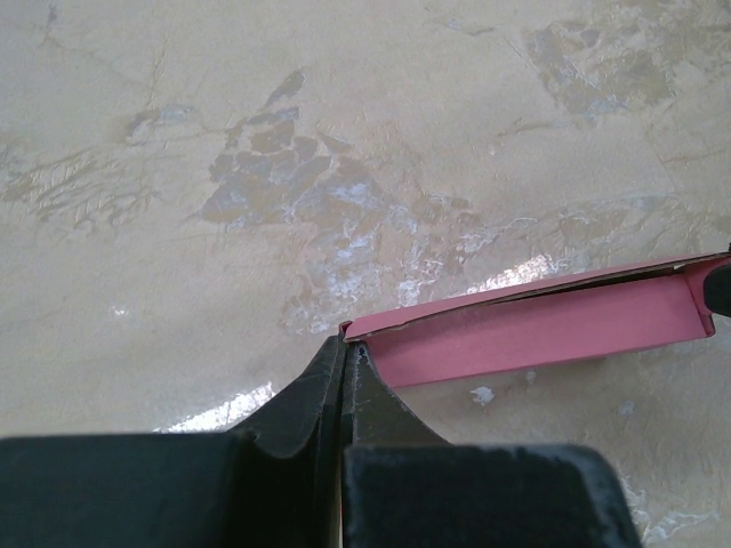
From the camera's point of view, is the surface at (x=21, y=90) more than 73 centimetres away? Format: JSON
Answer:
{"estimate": false}
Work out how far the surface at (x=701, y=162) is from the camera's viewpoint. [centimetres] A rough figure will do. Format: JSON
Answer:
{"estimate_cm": 26}
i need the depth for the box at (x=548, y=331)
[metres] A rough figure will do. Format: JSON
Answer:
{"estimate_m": 0.15}
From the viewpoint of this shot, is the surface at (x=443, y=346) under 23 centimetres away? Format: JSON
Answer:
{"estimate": true}
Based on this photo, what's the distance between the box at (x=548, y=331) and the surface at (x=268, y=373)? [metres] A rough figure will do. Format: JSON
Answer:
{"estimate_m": 0.14}
